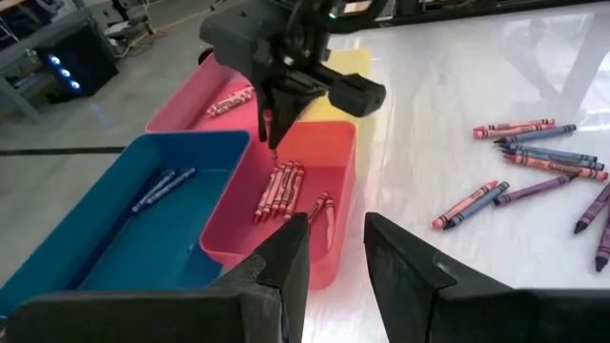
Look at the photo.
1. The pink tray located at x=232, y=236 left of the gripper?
yep
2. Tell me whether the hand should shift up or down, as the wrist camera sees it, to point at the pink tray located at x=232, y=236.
down
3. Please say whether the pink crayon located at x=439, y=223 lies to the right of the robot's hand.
yep
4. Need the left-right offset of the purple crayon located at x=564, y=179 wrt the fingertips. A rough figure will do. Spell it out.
right: twenty-six centimetres
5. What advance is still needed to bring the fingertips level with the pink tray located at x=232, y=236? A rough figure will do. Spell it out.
twenty centimetres
